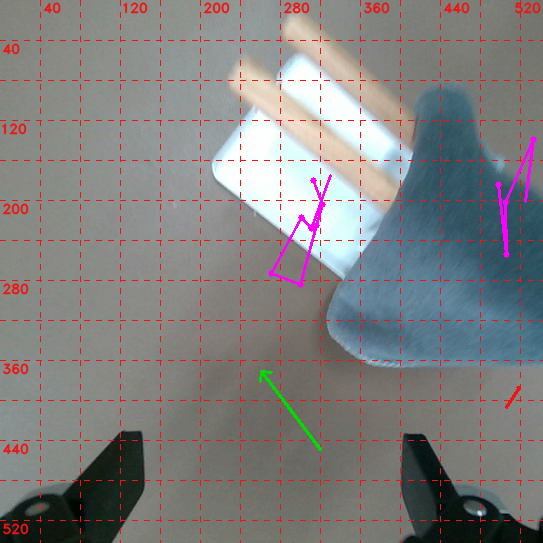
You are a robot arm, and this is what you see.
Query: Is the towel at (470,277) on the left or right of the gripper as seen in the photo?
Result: right
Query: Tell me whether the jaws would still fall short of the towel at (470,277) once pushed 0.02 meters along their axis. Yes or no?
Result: yes
